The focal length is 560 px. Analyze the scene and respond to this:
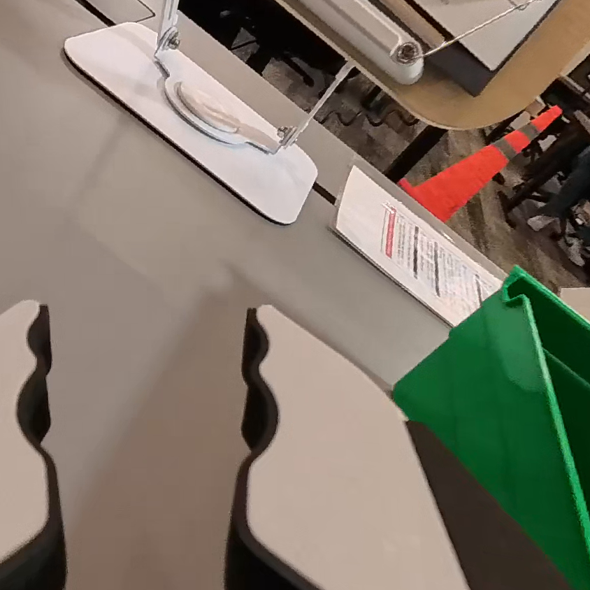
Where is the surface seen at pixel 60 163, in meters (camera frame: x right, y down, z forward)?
(-0.141, -0.079, 0.320)

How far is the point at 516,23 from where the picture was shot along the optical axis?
0.38 meters

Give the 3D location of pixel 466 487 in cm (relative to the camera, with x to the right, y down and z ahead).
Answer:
(2.3, 2.8, 8.8)

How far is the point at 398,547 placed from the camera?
2.97 inches

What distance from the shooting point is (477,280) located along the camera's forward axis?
66.1 cm

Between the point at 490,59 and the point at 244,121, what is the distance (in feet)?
0.74

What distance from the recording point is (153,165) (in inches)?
15.42

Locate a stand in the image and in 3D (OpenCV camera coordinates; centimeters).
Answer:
[205,119], at (-7.8, -14.1, 46.9)

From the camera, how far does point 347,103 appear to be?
4010 millimetres

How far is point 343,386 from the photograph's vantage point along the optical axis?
106 millimetres

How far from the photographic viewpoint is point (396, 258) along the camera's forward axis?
0.55 m

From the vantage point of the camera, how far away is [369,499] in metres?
0.08
